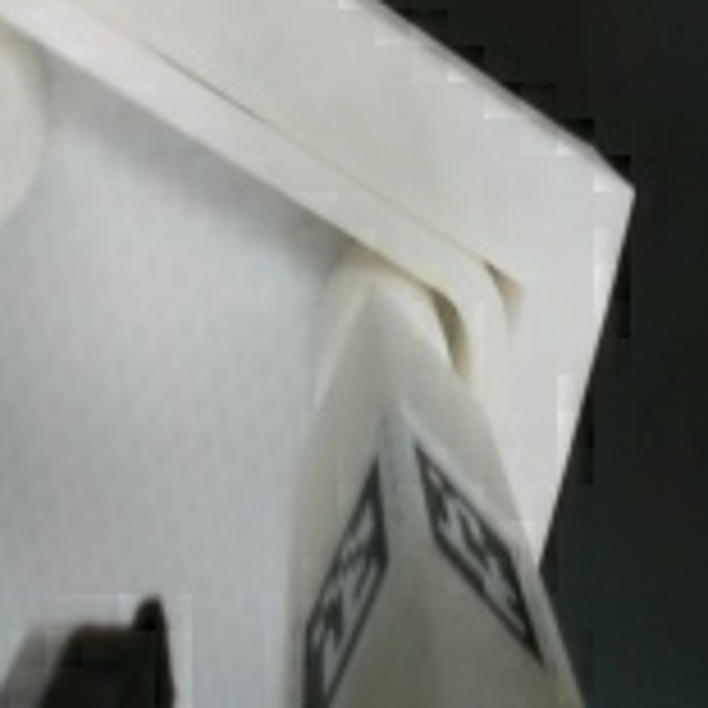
Along the viewing direction, how far away is pixel 559,61, in cm? No need to be exact. Answer in a sentence. It's about 19 cm away.
What distance separates pixel 221,253 from the camera, in cm? No need to be exact. Tell me briefly. About 19 cm from the camera.
Identify the one closer to the camera: pixel 564,509 or pixel 162,70. Answer in a sentence. It looks like pixel 162,70 is nearer.
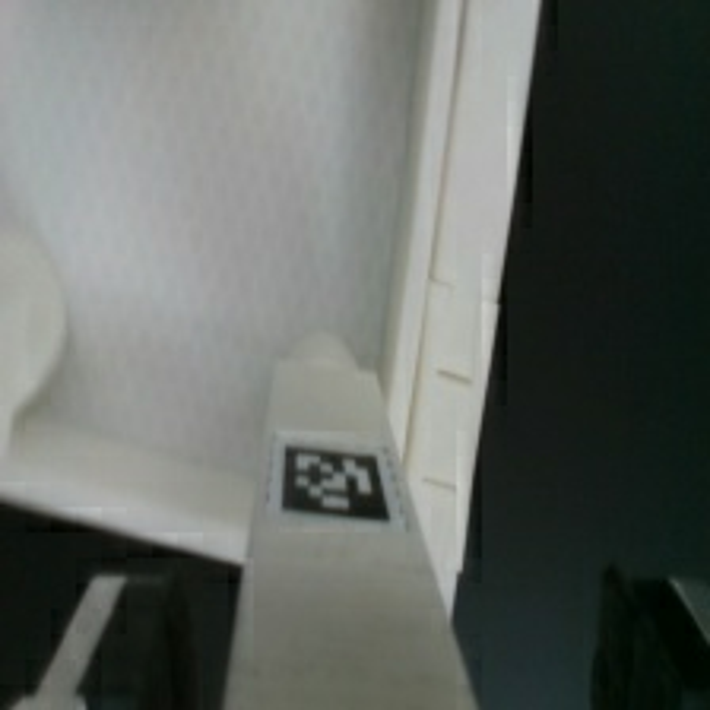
Along the viewing direction, how far away is pixel 280,549, in cm? No need to be exact. Answer in a sentence. It's about 8 cm away.
What distance separates pixel 125,394 from the camera, in cm? No need to be exact. Tell me briefly. About 17 cm from the camera.
Identify the one closer to the camera: pixel 39,255 or pixel 328,442. Answer in a sentence. It looks like pixel 328,442 is nearer.
